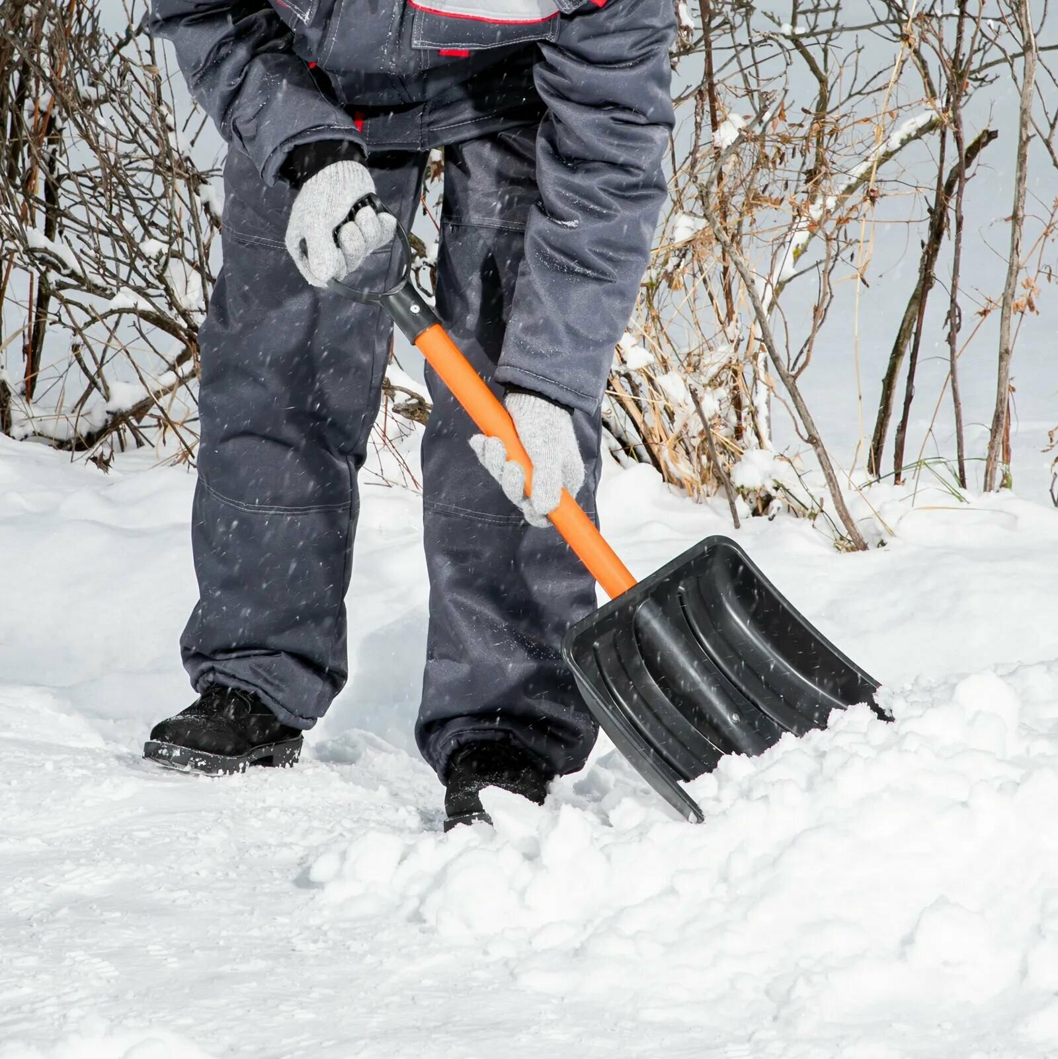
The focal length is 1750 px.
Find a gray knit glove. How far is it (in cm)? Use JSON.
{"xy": [540, 450], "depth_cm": 241.3}
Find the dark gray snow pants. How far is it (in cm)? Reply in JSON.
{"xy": [319, 449], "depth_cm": 273.5}
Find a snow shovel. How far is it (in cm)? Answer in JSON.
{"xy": [663, 624], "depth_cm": 249.0}
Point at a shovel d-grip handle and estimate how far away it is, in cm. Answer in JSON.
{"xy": [486, 412], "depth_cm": 241.9}
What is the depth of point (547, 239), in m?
2.434
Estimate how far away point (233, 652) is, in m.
2.733
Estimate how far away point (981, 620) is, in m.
3.032
